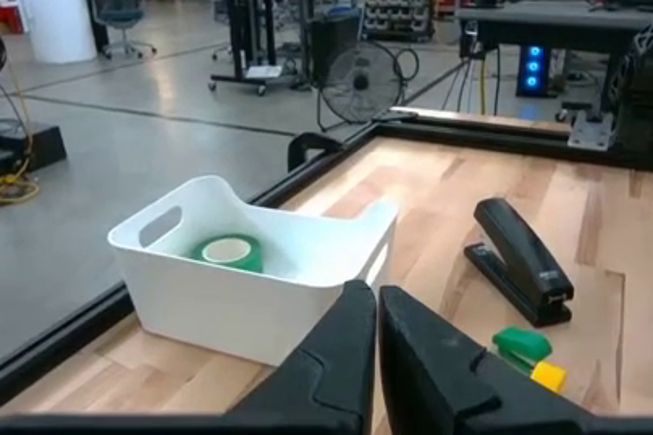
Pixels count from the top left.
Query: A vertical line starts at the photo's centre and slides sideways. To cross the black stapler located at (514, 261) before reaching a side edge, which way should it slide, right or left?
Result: right
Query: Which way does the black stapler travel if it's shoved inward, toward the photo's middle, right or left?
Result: left
